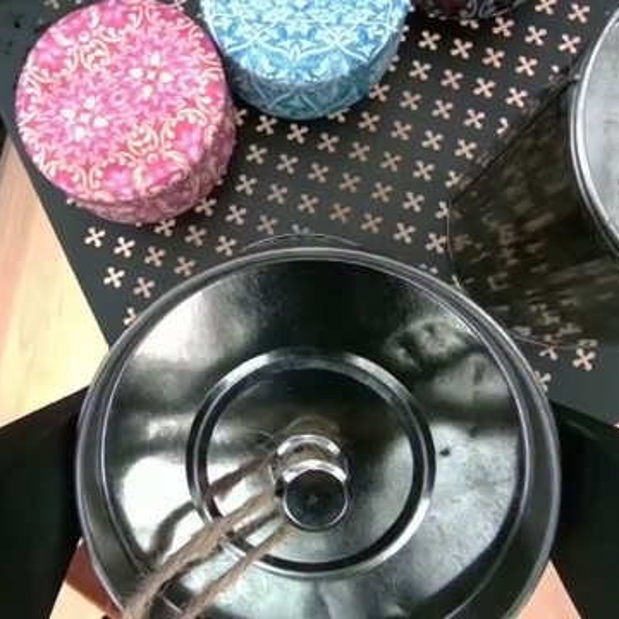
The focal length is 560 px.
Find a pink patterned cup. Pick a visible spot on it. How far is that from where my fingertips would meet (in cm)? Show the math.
Where the fingertips would meet: pixel (302, 412), depth ≈ 11.0 cm
Pink patterned cup: pixel (126, 105), depth ≈ 15.7 cm
Forward = object depth - fingertip depth = 15.7 - 11.0 = 4.7 cm
Right of the fingertips ≈ -4.5 cm
Down from the fingertips ≈ -7.8 cm
Straight-line distance = √(forward² + right² + down²) = √(4.7² + (-4.5)² + (-7.8)²) = 10.2 cm
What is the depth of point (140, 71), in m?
0.157
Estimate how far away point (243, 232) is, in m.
0.192
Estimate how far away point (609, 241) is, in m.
0.099
